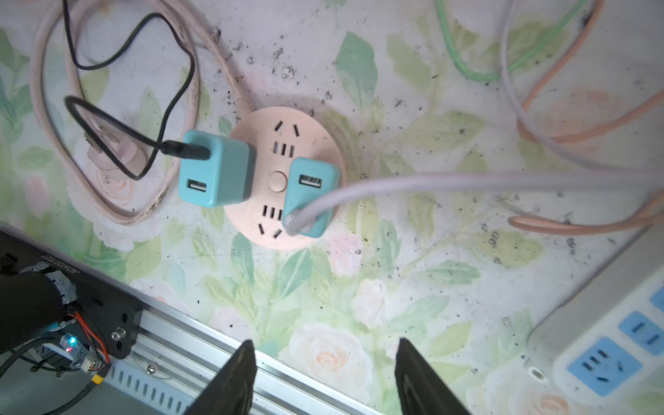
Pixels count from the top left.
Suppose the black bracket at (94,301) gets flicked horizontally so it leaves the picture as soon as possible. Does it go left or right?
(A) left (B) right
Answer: A
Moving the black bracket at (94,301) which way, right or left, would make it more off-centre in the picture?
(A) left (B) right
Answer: A
